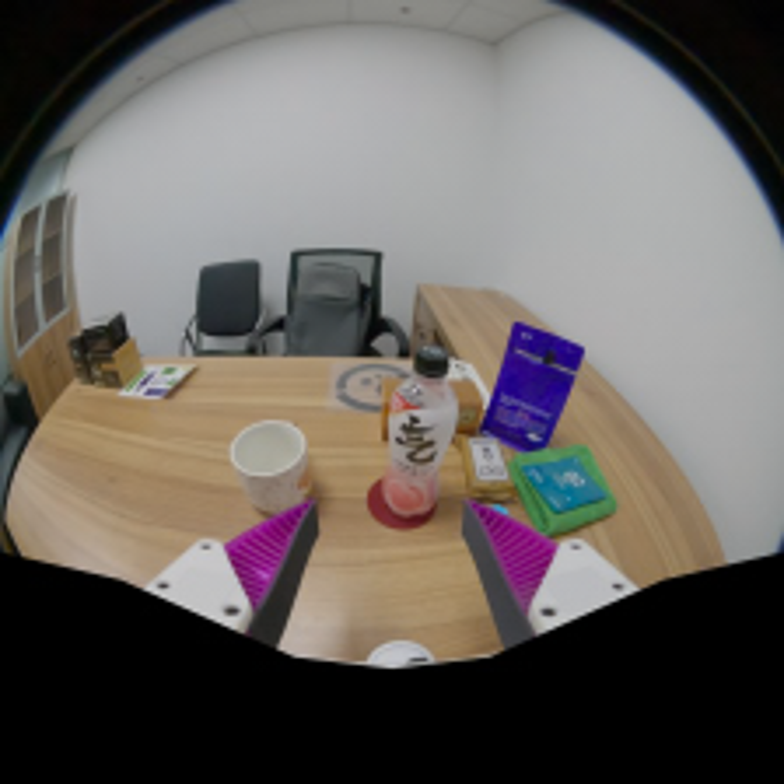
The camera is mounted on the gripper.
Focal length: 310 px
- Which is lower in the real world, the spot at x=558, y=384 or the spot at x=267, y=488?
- It's the spot at x=267, y=488.
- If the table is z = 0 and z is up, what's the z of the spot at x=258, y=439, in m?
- Its height is 0.070 m.
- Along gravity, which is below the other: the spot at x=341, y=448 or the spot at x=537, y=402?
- It's the spot at x=341, y=448.
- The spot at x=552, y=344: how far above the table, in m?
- It's 0.178 m up.
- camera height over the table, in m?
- It's 0.325 m up.
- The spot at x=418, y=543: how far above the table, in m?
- Its height is 0.000 m.
